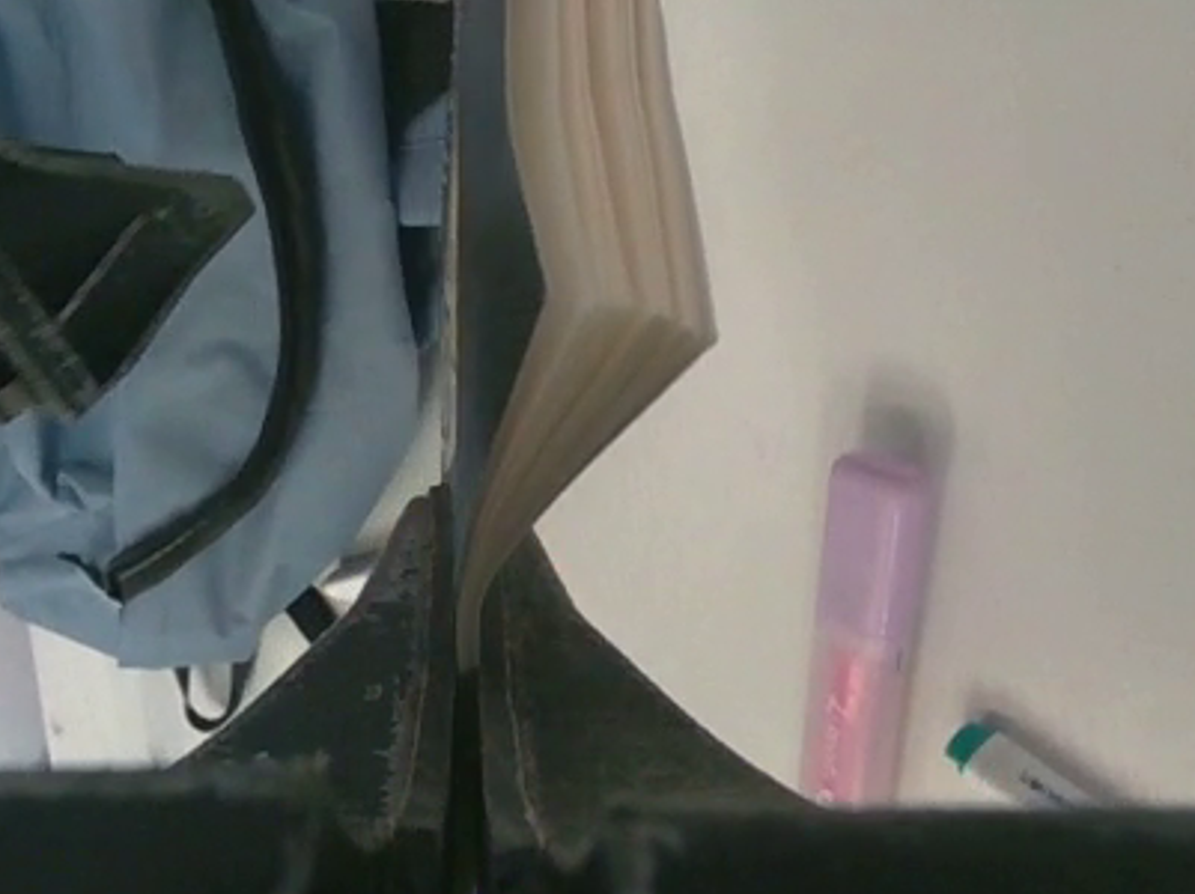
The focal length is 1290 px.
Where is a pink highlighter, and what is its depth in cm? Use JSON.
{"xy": [877, 522], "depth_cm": 28.6}
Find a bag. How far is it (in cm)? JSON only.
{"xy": [159, 31], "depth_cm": 40.4}
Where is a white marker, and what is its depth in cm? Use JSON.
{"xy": [984, 752], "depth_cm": 28.3}
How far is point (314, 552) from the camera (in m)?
0.47
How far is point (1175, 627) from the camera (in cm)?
25.2
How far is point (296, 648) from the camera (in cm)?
55.4
